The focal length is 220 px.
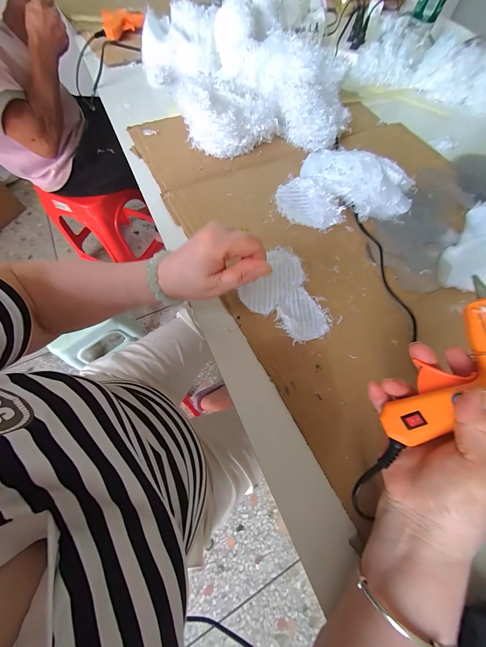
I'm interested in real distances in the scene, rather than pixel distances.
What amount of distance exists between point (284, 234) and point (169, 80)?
1.651ft

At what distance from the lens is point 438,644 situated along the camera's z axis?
14.1cm

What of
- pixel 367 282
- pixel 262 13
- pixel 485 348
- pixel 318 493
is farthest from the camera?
pixel 262 13

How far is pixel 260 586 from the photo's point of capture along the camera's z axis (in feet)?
2.509

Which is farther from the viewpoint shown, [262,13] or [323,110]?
[262,13]

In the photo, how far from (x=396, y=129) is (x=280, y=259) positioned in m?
0.487

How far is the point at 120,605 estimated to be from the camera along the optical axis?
0.144 meters

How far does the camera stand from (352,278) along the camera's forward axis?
321mm

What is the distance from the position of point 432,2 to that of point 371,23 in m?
0.301

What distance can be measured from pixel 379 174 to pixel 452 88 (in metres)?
0.507

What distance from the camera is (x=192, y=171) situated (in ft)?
1.258

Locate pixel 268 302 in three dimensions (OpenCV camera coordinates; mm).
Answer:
(33, -27, 289)

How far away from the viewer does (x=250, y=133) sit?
1.302 ft

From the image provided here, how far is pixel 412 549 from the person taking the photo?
0.529 ft

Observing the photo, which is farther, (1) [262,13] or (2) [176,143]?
(1) [262,13]

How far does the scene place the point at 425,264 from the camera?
331mm

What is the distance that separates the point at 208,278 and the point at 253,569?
1074 mm

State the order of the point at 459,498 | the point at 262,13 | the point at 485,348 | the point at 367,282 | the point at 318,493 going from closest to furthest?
the point at 459,498 → the point at 485,348 → the point at 318,493 → the point at 367,282 → the point at 262,13

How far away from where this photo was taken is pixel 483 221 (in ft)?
1.088

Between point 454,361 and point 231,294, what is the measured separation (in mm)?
231

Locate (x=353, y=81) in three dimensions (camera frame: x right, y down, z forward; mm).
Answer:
(281, -618, 566)

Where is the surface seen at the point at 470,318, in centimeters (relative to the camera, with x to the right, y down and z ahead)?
(18.6, -0.4, 18.2)

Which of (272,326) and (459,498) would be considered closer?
(459,498)
